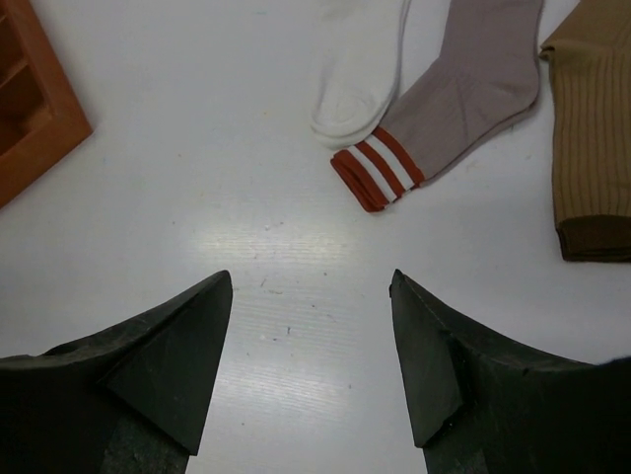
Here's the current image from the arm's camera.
> Toward which side of the frame must the plain white fabric sock seen at (356, 74) be moved to get to the tan sock seen at (588, 49)? Pick left or right.
A: left
B: right
B
> Looking at the image, is the red-striped cuff to the left or to the right of the gripper's fingertips?
A: right
B: left
A
> To get the plain white fabric sock seen at (356, 74) to the red-striped cuff, which way does it have to go in the frame: down or up?
A: up
B: down
B
